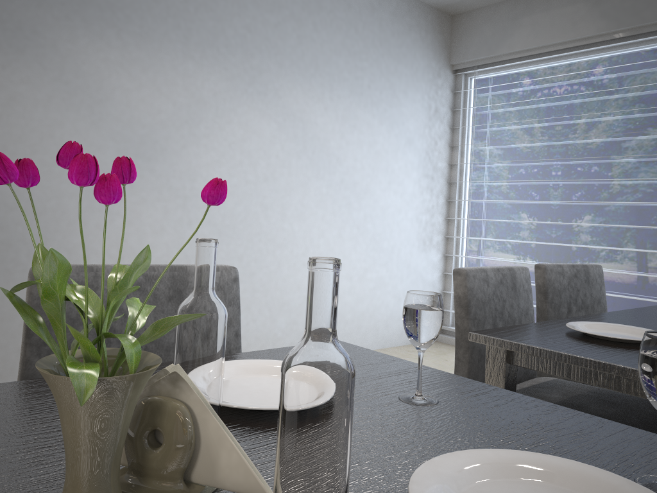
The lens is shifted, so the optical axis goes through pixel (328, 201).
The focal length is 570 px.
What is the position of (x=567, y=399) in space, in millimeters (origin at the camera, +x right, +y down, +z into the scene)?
(576, 477, 1368)

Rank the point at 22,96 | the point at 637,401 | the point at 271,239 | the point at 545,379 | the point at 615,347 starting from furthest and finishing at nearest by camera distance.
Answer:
the point at 271,239 > the point at 22,96 > the point at 545,379 > the point at 637,401 > the point at 615,347

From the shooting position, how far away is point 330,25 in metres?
3.57

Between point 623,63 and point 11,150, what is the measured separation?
346 centimetres

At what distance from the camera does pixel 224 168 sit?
3084 millimetres

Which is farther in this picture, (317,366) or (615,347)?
(615,347)

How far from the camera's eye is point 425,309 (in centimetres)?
72

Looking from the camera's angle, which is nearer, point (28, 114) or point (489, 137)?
point (28, 114)

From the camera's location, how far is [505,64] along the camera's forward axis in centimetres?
406

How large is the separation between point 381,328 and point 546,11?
2409 mm

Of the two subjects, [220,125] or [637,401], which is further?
[220,125]

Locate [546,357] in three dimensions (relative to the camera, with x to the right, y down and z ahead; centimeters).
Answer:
(43, 31, 111)

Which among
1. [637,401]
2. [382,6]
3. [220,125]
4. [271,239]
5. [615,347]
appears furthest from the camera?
[382,6]

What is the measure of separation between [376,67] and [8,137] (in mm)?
2311

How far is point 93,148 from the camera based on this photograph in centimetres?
263

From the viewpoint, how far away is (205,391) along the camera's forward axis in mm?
559

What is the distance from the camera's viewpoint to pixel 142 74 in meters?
2.77

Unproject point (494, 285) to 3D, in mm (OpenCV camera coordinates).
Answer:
(441, 223, 1502)

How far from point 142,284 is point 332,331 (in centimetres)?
70

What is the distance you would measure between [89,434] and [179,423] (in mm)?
71

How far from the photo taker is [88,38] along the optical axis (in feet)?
8.55

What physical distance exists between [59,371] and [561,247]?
12.5 ft

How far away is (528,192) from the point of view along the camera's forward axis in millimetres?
3989
